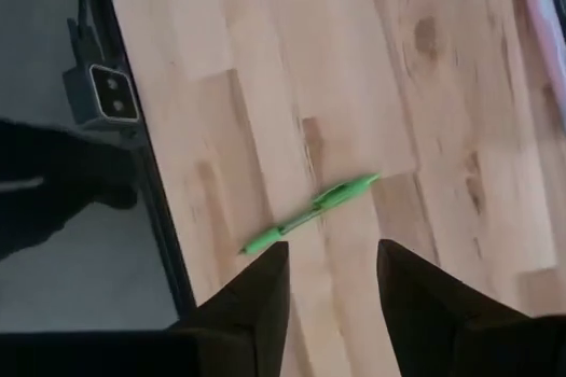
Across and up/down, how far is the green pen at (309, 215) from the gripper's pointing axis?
Left: 0.1 inches and down: 2.6 inches
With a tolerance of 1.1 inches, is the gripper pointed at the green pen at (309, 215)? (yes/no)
No
